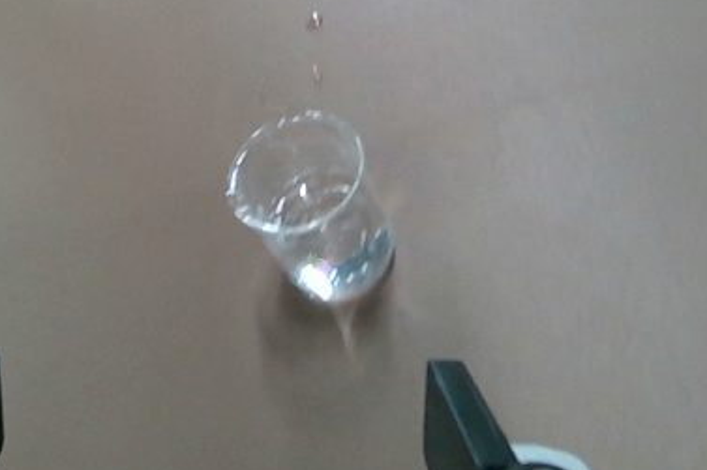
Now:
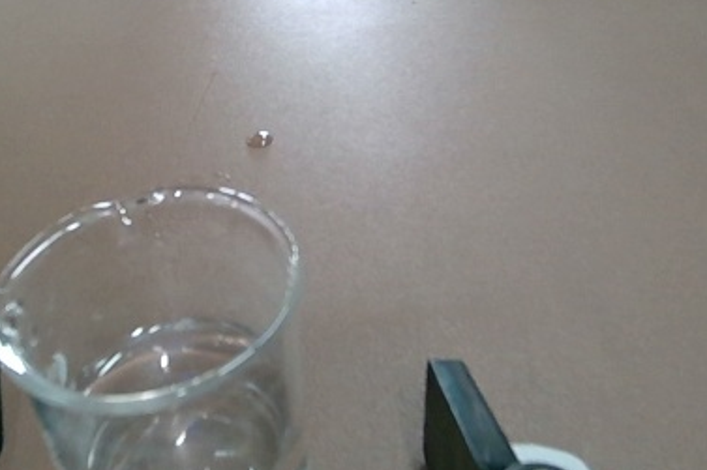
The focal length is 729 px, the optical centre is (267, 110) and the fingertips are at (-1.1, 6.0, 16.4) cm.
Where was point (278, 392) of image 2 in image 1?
[367, 198]
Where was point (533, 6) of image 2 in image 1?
out of view
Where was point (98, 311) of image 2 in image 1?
[269, 179]
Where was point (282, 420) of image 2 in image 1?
[371, 207]
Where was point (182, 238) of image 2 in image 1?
[299, 139]
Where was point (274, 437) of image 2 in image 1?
[369, 214]
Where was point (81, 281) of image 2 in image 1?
[258, 169]
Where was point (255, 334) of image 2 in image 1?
[349, 181]
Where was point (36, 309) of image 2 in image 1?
[243, 188]
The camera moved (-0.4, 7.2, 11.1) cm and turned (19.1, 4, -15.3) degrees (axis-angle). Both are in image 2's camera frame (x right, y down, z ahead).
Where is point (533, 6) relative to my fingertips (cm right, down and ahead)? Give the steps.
Match in image 1: out of view, so can't triangulate
Estimated depth: about 33.8 cm
Right of the camera = (x - centre x) * depth / focal length = (533 - 267) * 33.8 / 729 = 12.3 cm
Down from the camera = (y - centre y) * depth / focal length = (6 - 110) * 33.8 / 729 = -4.8 cm
Offset = (right, down, depth) - fingertips = (12.3, -4.8, 33.8) - (-1.1, 6.0, 16.4) = (13.4, -10.8, 17.4) cm
Between the fingers? no
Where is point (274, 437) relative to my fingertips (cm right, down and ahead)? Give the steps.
Match in image 1: (369, 214)
Lens distortion: small
With the camera's turn undone = (369, 214) rotated by (-19.1, -4, 15.3) degrees = (257, 501)
Parallax in y = 501 - 437 = 64 px
Pixels from centre = 501 - 110 = 391 px
Depth = (focal length * move down - pixels from centre * move ahead) / parallax = (729 * 7.2 - 391 * 11.1) / 64 = (5248.8 - 4340.1) / 64 = 908.7 / 64 = 14.2 cm
Right of the camera = (x - centre x) * depth / focal length = (274 - 267) * 14.2 / 729 = 0.1 cm
Down from the camera = (y - centre y) * depth / focal length = (437 - 110) * 14.2 / 729 = 6.4 cm
Offset = (right, down, depth) - fingertips = (0.1, 6.4, 14.2) - (-1.1, 6.0, 16.4) = (1.2, 0.4, -2.2) cm
Between the fingers? yes
